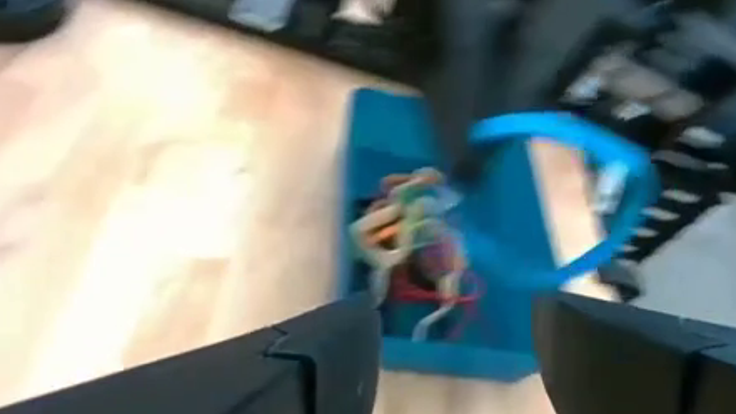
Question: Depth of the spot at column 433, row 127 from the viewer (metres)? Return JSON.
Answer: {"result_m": 0.154}

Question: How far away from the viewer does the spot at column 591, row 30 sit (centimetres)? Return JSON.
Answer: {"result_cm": 16.3}

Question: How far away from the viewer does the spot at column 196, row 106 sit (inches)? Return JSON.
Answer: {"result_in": 20.5}

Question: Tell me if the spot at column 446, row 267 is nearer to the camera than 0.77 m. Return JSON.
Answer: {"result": true}

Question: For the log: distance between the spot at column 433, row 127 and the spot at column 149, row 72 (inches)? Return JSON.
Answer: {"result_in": 17.8}

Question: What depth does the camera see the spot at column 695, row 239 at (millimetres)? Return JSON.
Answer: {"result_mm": 1955}

